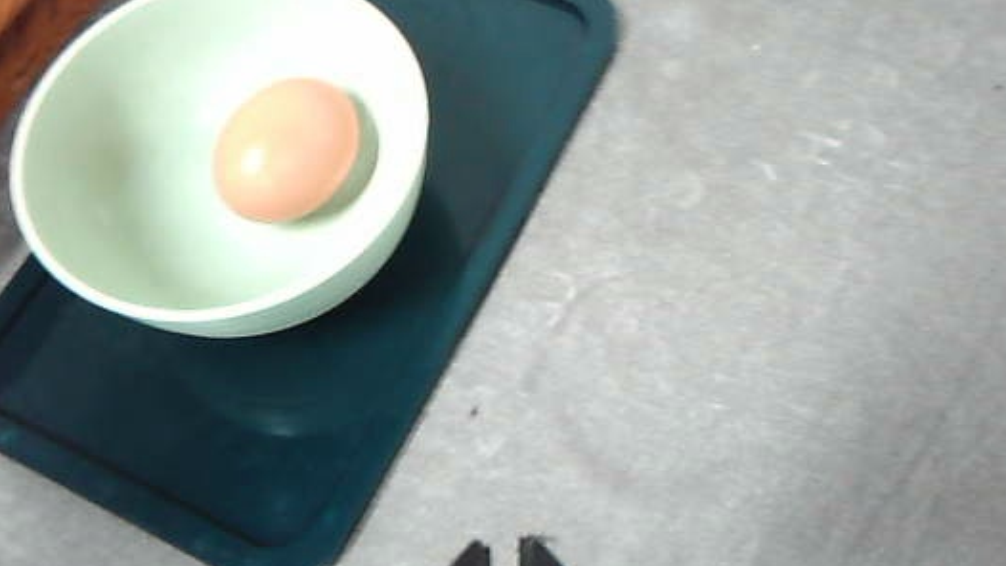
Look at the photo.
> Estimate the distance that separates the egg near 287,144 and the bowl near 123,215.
The distance is about 6.8 cm.
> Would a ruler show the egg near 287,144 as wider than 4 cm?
Yes.
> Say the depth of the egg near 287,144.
Roughly 30.1 cm.
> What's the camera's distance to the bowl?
31.4 cm or so.
